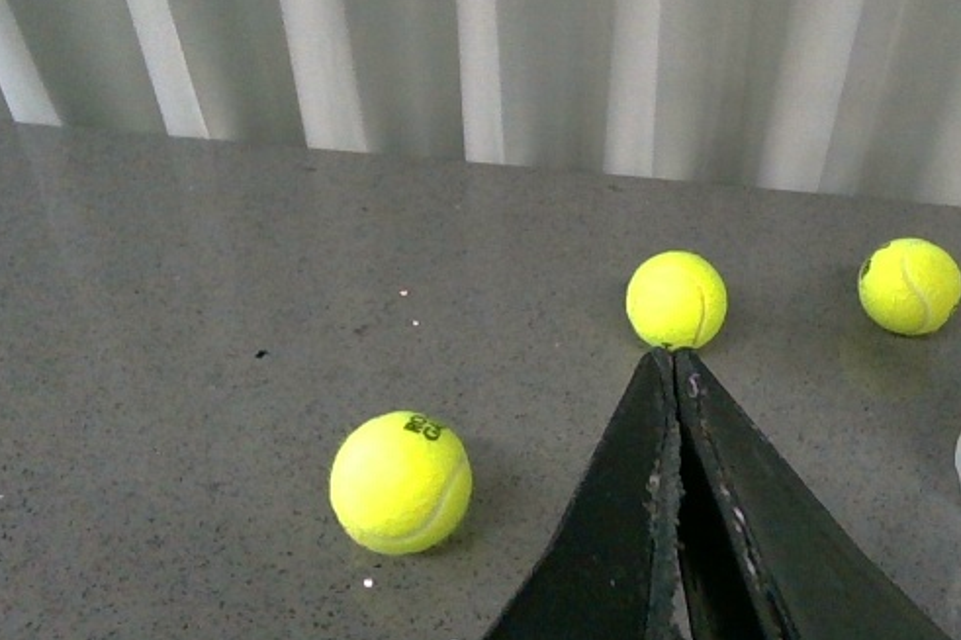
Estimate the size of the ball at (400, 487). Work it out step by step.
Physical span: about 6.3 cm
Opposite edges: (400, 411), (400, 552)
Span in pixels = 552 - 411 = 141 px
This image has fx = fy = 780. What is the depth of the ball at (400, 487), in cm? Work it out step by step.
Depth = focal length * physical span / span in pixels = 780 * 6.3 / 141 = 34.9 cm
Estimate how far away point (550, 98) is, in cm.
72.1
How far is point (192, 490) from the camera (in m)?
0.408
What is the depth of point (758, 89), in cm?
69.5
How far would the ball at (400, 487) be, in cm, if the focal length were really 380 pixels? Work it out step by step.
Depth = focal length * physical span / span in pixels = 380 * 6.3 / 141 = 17.0 cm
